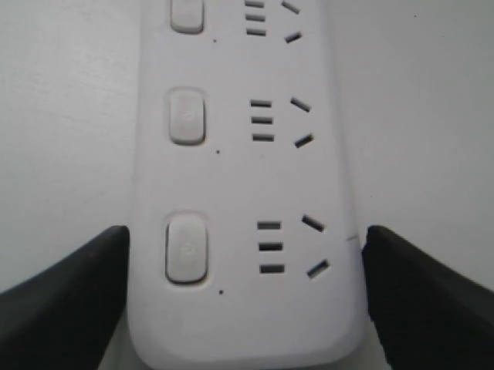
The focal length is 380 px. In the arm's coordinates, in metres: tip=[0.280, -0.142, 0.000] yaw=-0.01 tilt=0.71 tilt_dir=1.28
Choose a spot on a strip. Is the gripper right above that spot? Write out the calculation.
Strip: pixel (239, 177)
Where the gripper would land: (250, 268)
Offset right in the image ≈ -0.006 m
Offset up in the image ≈ 0.027 m
Image right, in the arm's axes = (cos(yaw), sin(yaw)) = (cos(-0.01), sin(-0.01)) = (1.000, -0.010)
Image up, in the arm's axes = (-sin(yaw), cos(yaw)) = (0.010, 1.000)
Move = offset right × image right + offset up × image up = -0.006 × (1.000, -0.010) + 0.027 × (0.010, 1.000) = (-0.006, 0.027) m
Goal = tip + move = (0.280, -0.142) + (-0.006, 0.027) = (0.274, -0.115) m
Distance to move = √((-0.006)² + 0.027²) = 0.028 m
Lined up (within 0.02 m)? 0.028 ≥ 0.02, so no
